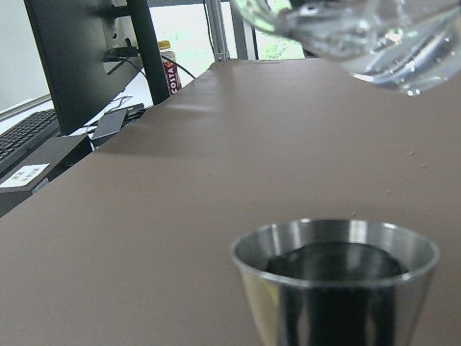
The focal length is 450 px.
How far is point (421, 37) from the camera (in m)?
0.117
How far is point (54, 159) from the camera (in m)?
0.820
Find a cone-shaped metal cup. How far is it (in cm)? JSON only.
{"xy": [337, 288], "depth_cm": 8.5}
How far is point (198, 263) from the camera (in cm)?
45.3
